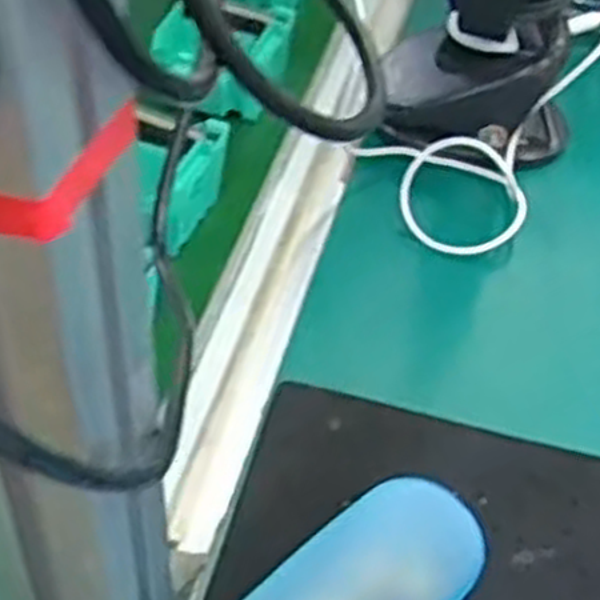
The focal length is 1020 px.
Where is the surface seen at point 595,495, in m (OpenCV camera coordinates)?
(0.133, 0.088, 0.452)

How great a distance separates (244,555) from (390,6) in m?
0.45

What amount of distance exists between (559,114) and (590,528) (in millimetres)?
301

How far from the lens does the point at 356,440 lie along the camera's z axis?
46.5 centimetres

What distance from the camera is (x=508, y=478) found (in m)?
0.46

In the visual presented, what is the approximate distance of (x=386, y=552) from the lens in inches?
15.81

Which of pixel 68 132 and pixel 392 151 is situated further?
pixel 392 151

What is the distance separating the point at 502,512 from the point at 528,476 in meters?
0.02

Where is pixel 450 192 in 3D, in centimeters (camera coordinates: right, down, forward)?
(8.7, -6.2, 58.3)

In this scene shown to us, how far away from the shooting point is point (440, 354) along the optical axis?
0.52 m

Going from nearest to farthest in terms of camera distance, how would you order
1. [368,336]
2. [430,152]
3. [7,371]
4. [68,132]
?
1. [68,132]
2. [7,371]
3. [368,336]
4. [430,152]

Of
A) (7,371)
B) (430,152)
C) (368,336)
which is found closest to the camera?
(7,371)

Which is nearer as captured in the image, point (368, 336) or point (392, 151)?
point (368, 336)

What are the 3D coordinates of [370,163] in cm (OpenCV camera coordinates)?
(4.1, -8.0, 59.8)

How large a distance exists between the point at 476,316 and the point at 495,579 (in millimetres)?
155

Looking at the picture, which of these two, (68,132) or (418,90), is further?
(418,90)

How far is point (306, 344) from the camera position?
0.52 meters

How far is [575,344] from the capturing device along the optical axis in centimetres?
51.6

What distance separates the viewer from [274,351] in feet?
1.67

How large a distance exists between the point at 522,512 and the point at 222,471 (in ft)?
0.43

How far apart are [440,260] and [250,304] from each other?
11.1cm

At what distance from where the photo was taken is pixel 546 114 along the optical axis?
0.63 metres

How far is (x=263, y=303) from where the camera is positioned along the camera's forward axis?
52.6cm
